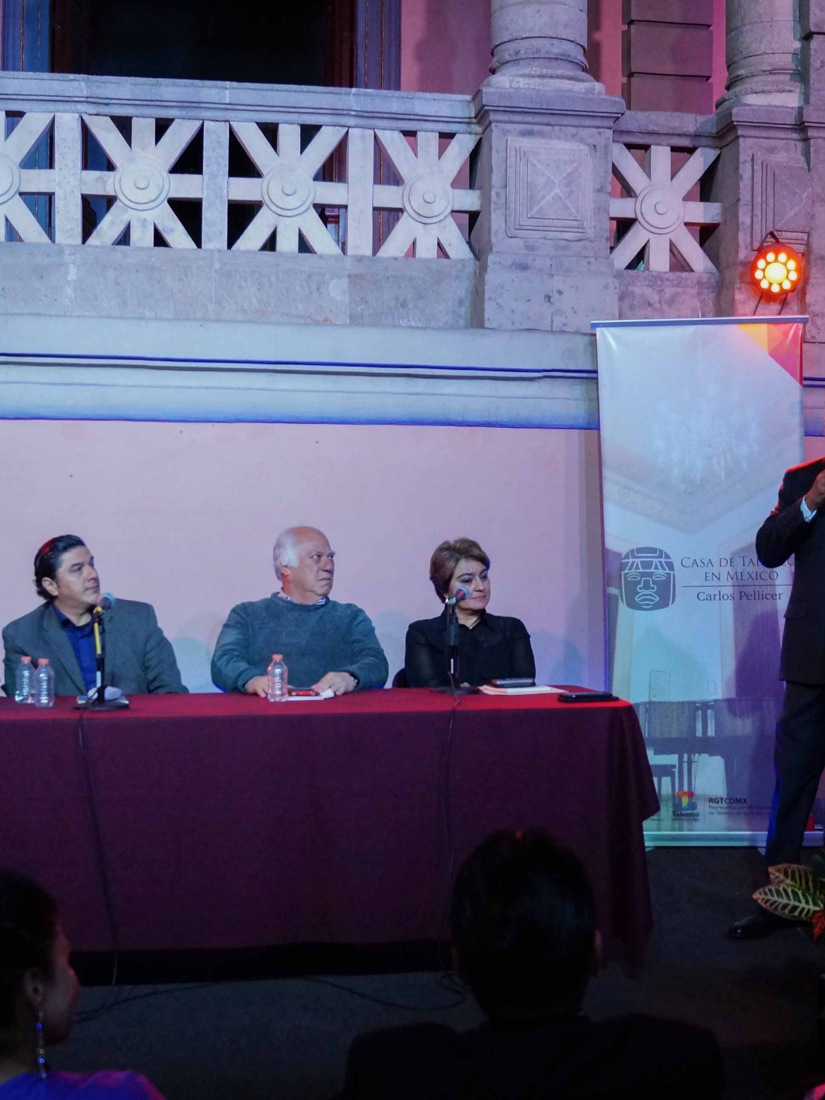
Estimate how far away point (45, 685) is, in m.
4.39
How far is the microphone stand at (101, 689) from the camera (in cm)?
397.6
